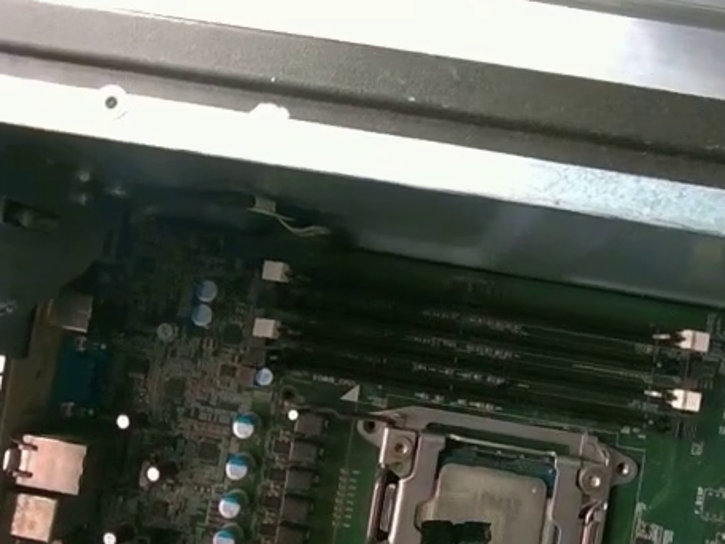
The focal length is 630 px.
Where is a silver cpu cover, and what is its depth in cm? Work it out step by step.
Location: (547, 520)
Opposite edges: (372, 499), (602, 533)
Size in pixels = sqrt((602 - 372)**2 + (533 - 499)**2) = 232 px
True size ~ 8.3 cm
Depth = focal length * true size / size in pixels = 630 * 8.3 / 232 = 22.5 cm
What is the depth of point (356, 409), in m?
0.234
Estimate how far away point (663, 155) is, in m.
0.087
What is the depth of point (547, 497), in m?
0.224
